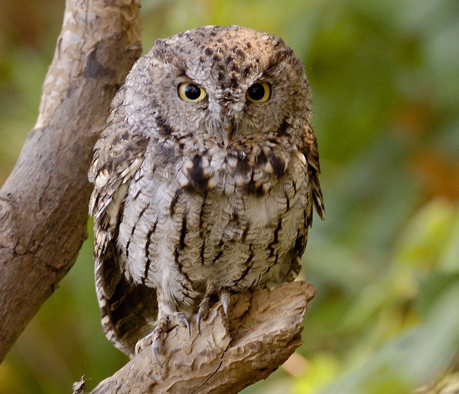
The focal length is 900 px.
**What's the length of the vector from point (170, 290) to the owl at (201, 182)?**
About 7.8 cm, straight-line.

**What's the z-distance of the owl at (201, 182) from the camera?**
Looks like 48.3 cm.

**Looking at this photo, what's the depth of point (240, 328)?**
That's 49.1 cm.

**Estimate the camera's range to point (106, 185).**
Looks like 50.3 cm.

